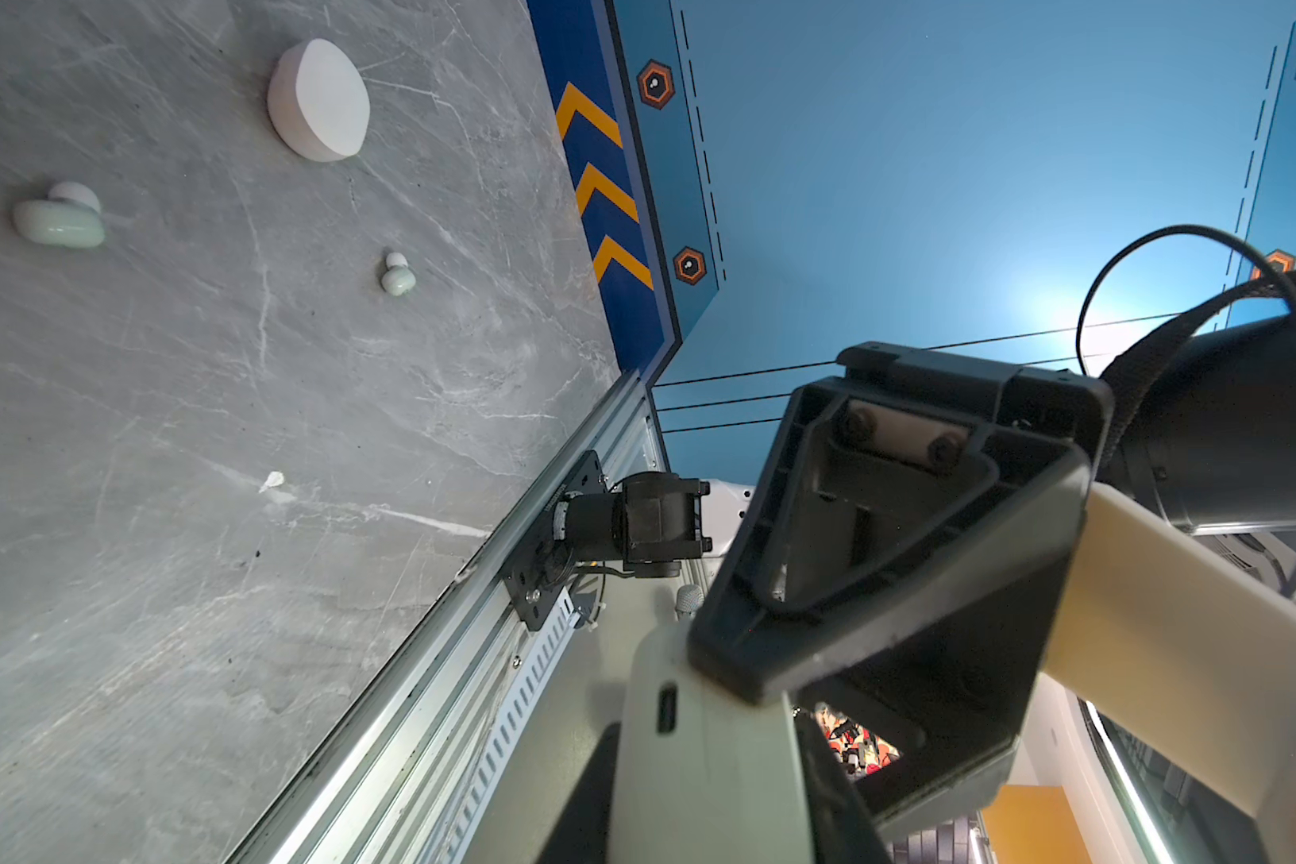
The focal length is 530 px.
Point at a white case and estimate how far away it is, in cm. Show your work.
Position in the image: (318, 98)
Opposite edges: (270, 120), (364, 85)
Span in pixels = sqrt((364 - 270)**2 + (120 - 85)**2) = 100 px
Actual span ~ 5.4 cm
Distance from the camera = focal length * actual span / span in pixels = 530 * 5.4 / 100 = 28.6 cm
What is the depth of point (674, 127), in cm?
64.9
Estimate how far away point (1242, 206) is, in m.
0.591
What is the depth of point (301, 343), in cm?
28.6
